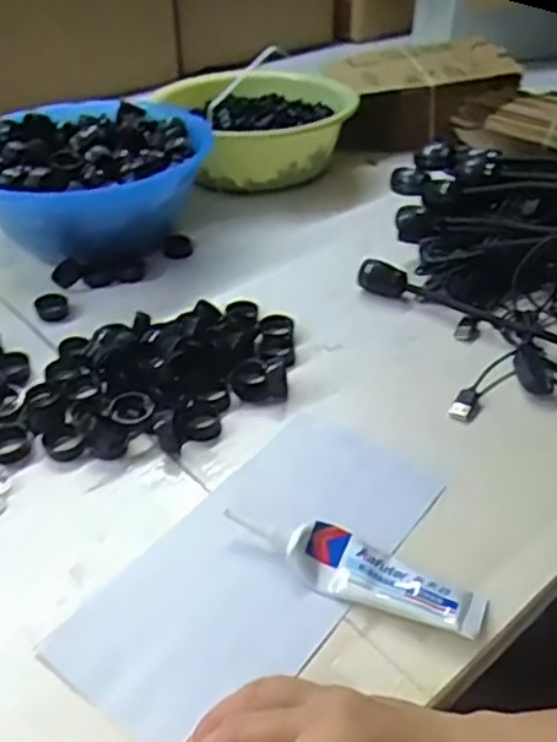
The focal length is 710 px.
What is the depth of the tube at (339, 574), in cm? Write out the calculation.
Endpoints: (227, 509), (479, 634)
Actual size ≈ 15.8 cm
Size in pixels = √((479 - 227)² + (634 - 509)²) = 281 px
Distance = focal length · actual size / size in pixels = 710 · 15.8 / 281 = 39.9 cm
